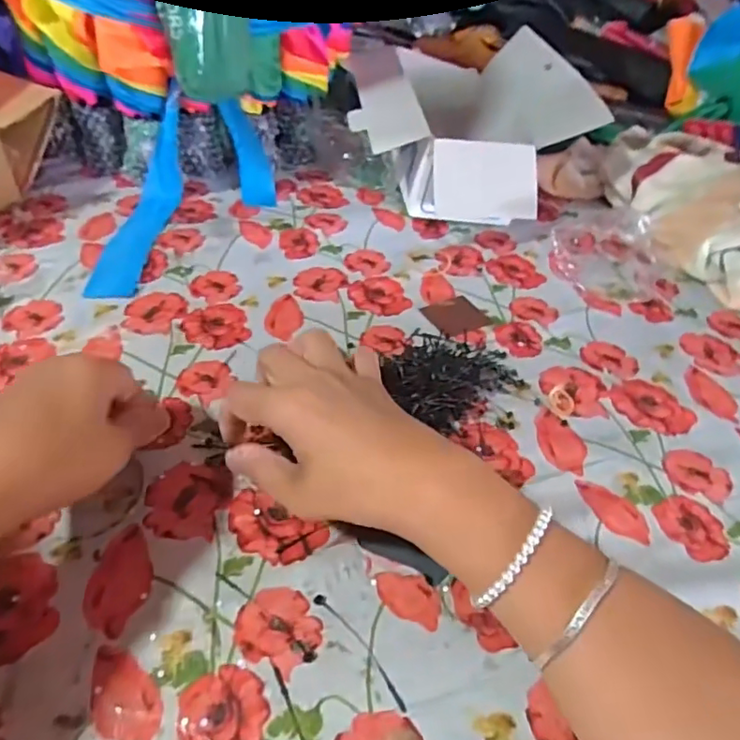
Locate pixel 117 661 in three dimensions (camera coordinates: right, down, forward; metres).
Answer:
(-0.112, 0.129, 0.250)

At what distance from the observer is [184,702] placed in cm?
23.9

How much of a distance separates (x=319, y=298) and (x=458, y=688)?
11.69 inches

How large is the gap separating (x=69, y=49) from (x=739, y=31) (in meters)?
0.695

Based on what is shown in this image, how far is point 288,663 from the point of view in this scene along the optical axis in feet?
0.832

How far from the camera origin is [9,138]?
20.42 inches

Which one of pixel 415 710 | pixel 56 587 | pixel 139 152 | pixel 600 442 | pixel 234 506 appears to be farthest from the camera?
pixel 139 152

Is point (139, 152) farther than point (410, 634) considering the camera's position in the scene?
Yes

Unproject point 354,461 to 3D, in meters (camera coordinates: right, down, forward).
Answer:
(-0.007, 0.041, 0.255)

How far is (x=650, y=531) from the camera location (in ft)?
1.042

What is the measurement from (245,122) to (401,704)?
515mm

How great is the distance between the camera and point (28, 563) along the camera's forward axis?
28.0 cm

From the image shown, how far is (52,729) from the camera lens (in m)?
0.229

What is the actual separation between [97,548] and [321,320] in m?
0.221

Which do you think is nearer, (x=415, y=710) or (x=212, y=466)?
(x=415, y=710)

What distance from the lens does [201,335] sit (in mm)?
413

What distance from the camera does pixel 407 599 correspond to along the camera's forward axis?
27.8cm

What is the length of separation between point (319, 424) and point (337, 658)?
10.6cm

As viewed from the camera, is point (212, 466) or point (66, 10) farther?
point (66, 10)

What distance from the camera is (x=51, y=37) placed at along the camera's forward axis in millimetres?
485

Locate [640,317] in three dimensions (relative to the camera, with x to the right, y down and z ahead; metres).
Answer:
(0.222, -0.044, 0.465)

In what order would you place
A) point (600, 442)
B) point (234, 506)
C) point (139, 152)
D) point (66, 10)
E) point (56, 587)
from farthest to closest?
point (139, 152)
point (66, 10)
point (600, 442)
point (234, 506)
point (56, 587)

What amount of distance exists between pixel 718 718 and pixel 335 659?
150 millimetres
